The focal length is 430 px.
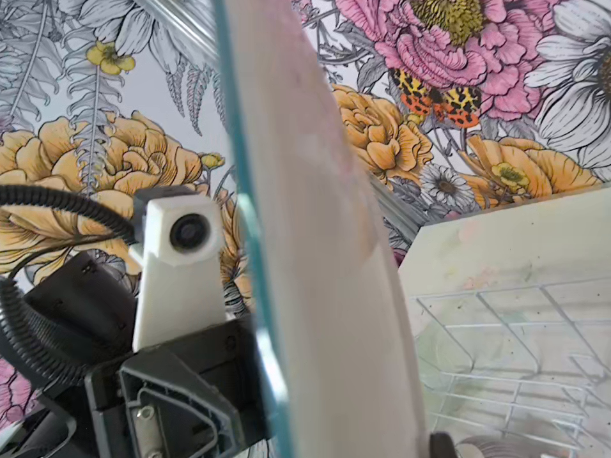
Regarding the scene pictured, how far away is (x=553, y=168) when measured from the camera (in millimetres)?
569

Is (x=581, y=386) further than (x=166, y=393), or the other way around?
(x=581, y=386)

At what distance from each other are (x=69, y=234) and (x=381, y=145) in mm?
551

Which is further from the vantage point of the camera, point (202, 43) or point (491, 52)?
point (202, 43)

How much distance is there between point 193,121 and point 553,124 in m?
0.662

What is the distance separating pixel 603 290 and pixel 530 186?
262mm

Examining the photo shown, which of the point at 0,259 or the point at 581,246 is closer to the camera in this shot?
the point at 581,246

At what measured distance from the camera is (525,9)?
0.415 m

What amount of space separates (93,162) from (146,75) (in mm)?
177

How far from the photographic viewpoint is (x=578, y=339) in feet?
1.336

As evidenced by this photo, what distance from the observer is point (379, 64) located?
2.131ft

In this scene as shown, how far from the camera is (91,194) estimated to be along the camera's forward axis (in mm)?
839

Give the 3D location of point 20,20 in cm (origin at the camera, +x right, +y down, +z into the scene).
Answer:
(-45.2, -32.8, 83.4)

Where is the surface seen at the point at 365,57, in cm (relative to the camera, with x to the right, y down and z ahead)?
(9.6, -25.1, 65.9)

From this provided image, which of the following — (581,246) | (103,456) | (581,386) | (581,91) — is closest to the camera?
(103,456)

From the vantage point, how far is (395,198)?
0.976 meters

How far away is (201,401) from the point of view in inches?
8.00

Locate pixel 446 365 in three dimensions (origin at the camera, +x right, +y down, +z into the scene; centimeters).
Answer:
(20.0, 18.0, 58.0)

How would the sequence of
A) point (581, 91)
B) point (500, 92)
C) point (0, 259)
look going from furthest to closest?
1. point (0, 259)
2. point (500, 92)
3. point (581, 91)

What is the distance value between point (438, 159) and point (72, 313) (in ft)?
1.980

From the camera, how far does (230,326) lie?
27.0cm

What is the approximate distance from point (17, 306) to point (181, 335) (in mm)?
112

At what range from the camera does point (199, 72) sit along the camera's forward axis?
2.983 feet
